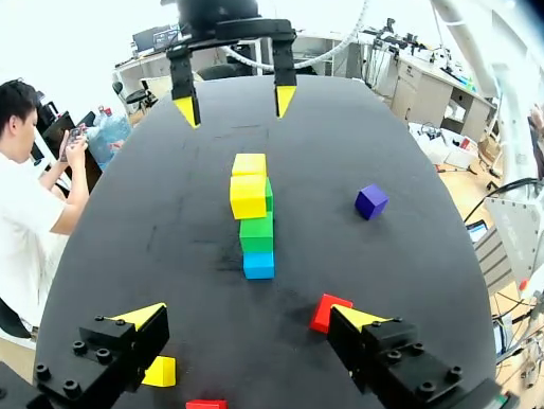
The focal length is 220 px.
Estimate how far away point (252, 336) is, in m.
0.204
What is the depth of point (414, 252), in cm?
23.0
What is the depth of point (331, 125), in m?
0.405
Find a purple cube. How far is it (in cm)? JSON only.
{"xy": [372, 200], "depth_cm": 24.6}
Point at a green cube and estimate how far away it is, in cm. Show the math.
Position in the image: (256, 234)
Opposite edges: (239, 233), (273, 231)
Apparent size = sqrt((273 - 239)^2 + (233 - 231)^2) = 34 px
True size: about 3.1 cm
Distance = focal length * true size / apparent size = 220 * 3.1 / 34 = 20.1 cm
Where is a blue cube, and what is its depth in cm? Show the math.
Position in the image: (259, 264)
Opposite edges: (243, 265), (273, 265)
Apparent size = 273 - 243 = 30 px
True size: about 2.9 cm
Distance = focal length * true size / apparent size = 220 * 2.9 / 30 = 21.3 cm
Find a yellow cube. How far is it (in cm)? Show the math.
Position in the image: (248, 189)
Opposite edges: (247, 175), (248, 217)
Apparent size = sqrt((248 - 247)^2 + (217 - 175)^2) = 42 px
True size: about 3.9 cm
Distance = focal length * true size / apparent size = 220 * 3.9 / 42 = 20.4 cm
